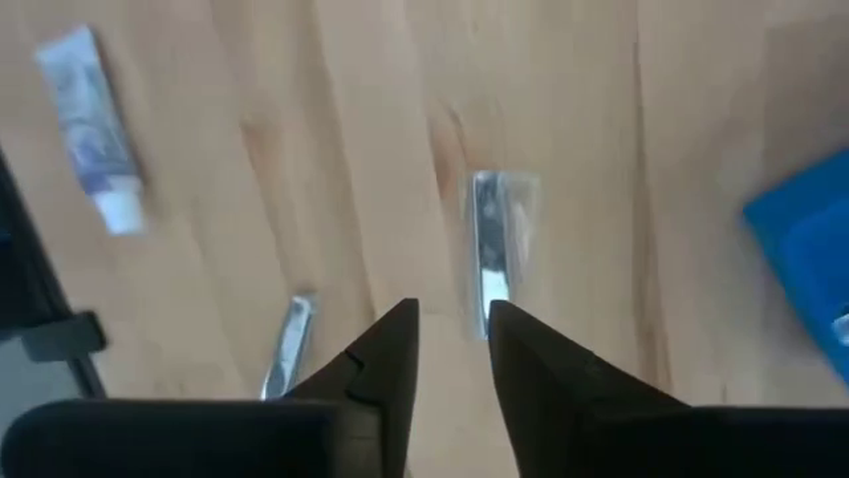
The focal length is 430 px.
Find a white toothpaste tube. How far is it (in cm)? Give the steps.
Location: (66, 57)
Opposite edges: (61, 39), (126, 234)
Size in pixels = √((126 - 61)² + (234 - 39)²) = 206 px
True size ≈ 10.2 cm
Distance from the camera = focal length · true size / size in pixels = 430 · 10.2 / 206 = 21.3 cm
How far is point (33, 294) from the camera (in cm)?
26.6
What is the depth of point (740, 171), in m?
0.18
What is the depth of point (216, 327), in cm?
25.0
